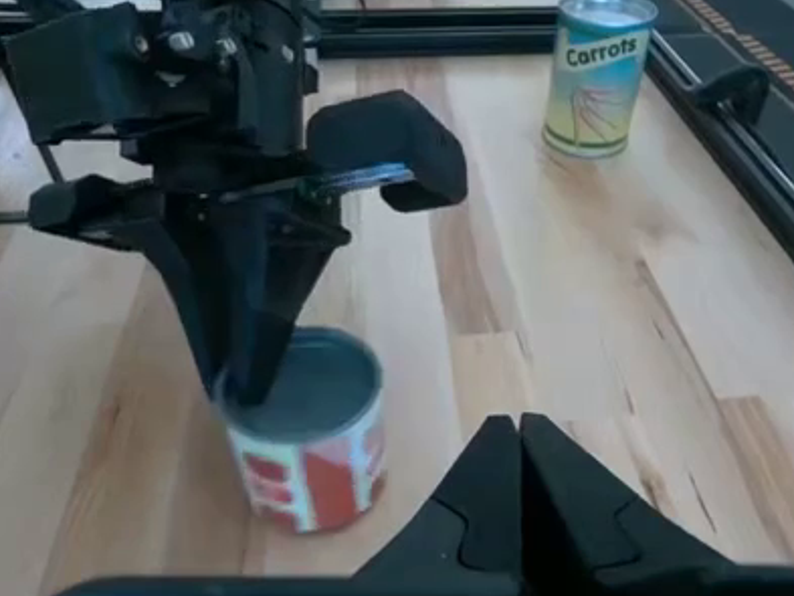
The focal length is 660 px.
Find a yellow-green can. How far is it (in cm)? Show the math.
Location: (605, 17)
Edge pixels: (555, 63), (639, 82)
Apparent span = sqrt((639 - 555)^2 + (82 - 63)^2) = 86 px
Actual span: about 6.2 cm
Distance = focal length * actual span / apparent span = 660 * 6.2 / 86 = 47.6 cm
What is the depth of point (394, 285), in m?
0.390
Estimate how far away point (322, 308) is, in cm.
37.3
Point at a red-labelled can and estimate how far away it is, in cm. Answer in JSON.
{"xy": [304, 435], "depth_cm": 23.9}
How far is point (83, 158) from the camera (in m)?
0.482
